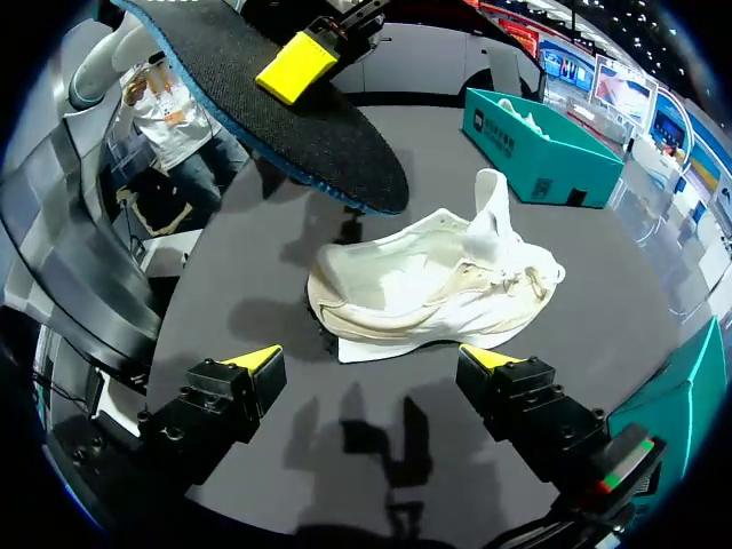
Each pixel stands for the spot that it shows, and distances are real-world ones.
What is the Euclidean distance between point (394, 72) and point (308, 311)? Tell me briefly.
~2591 millimeters
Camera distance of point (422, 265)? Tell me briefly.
236 millimeters, roughly.
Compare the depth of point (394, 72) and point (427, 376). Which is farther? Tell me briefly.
point (394, 72)
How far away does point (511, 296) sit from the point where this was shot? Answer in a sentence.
Its depth is about 206 millimeters.
